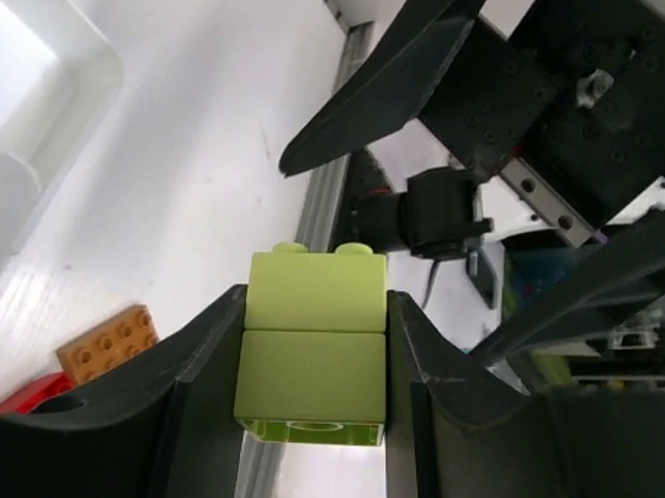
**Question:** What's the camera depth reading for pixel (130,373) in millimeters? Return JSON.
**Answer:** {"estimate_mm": 90}

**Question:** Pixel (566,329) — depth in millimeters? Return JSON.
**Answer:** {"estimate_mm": 191}

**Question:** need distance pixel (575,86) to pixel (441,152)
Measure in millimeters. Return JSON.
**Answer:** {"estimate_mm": 720}

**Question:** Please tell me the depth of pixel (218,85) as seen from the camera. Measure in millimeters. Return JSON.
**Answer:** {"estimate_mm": 469}

